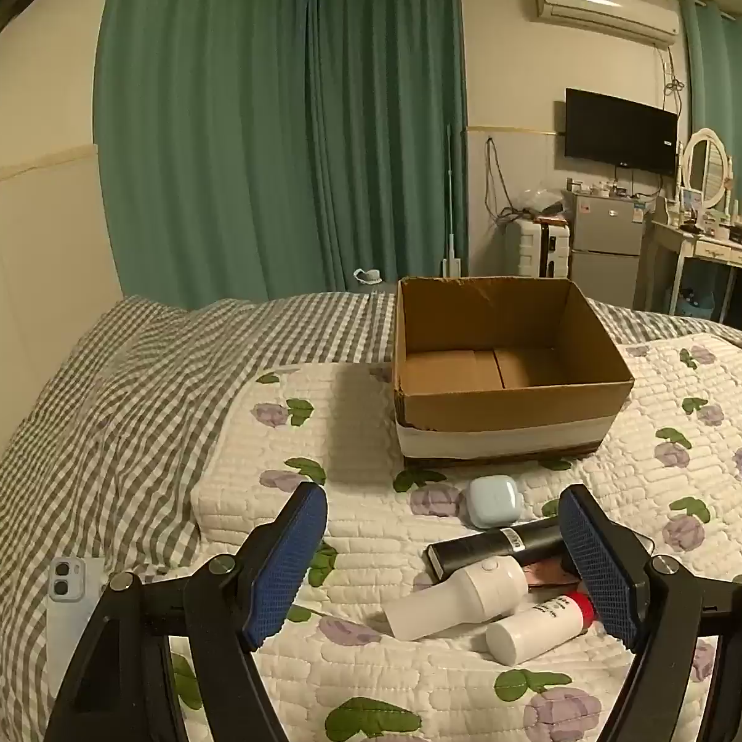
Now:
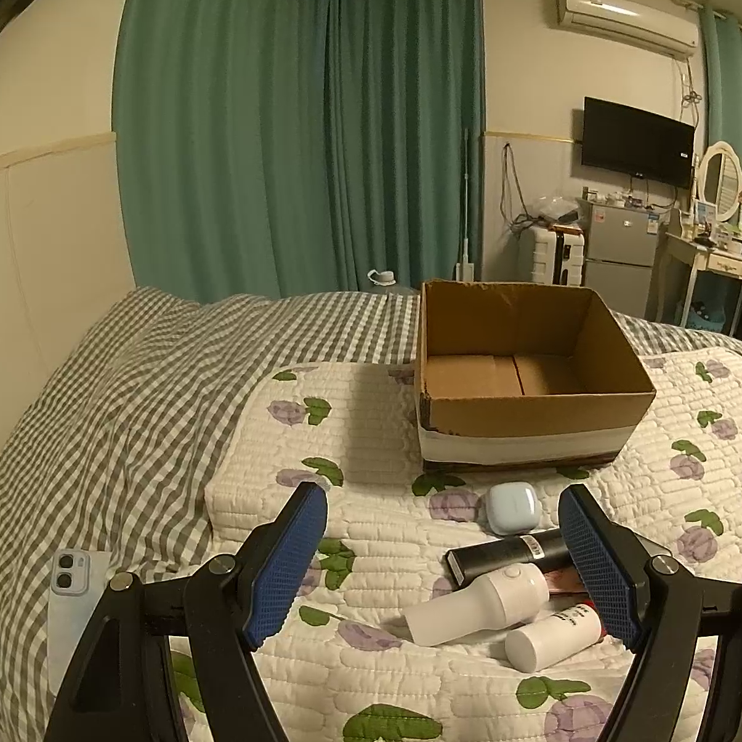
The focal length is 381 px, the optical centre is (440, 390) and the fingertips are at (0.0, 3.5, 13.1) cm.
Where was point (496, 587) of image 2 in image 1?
[473, 580]
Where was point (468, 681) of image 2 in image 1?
[447, 675]
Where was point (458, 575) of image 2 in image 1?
[438, 569]
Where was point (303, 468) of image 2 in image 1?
[286, 468]
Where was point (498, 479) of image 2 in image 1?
[479, 473]
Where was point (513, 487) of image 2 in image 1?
[493, 481]
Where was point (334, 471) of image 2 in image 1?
[317, 471]
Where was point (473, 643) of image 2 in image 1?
[455, 636]
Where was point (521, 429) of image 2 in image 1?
[500, 422]
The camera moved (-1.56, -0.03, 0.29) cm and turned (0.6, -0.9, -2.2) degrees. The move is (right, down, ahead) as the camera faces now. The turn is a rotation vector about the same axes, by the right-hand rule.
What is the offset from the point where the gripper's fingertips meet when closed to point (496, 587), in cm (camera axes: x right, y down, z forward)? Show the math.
In image 1: (473, 580)
Lens distortion: too large to triangulate
Depth by eye ≈ 22.3 cm
Right of the camera ≈ 3.6 cm
Down from the camera ≈ 12.8 cm
Offset = (right, down, depth) − fingertips = (3.6, 12.8, 22.3) − (0.0, 3.5, 13.1) = (3.6, 9.3, 9.2) cm
Between the fingers? no
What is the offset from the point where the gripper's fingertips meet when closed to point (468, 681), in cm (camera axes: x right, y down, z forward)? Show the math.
In image 1: (447, 675)
Lens distortion: too large to triangulate
Depth by eye ≈ 17.0 cm
Right of the camera ≈ 1.6 cm
Down from the camera ≈ 16.7 cm
Offset = (right, down, depth) − fingertips = (1.6, 16.7, 17.0) − (0.0, 3.5, 13.1) = (1.6, 13.2, 3.9) cm
Between the fingers? no
